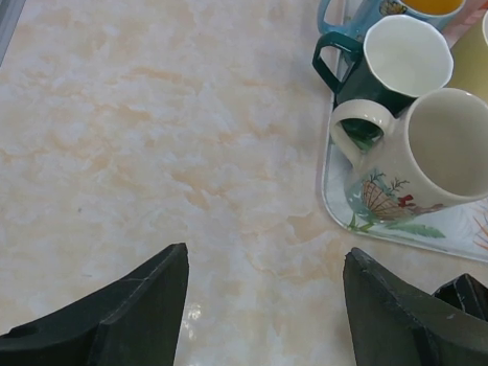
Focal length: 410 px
To get closer to the dark green mug, which way should the gripper slide sideways in the camera's view, right or left? -> right
Would moving the gripper left in the camera's view bring it closer to the dark green mug? -> no
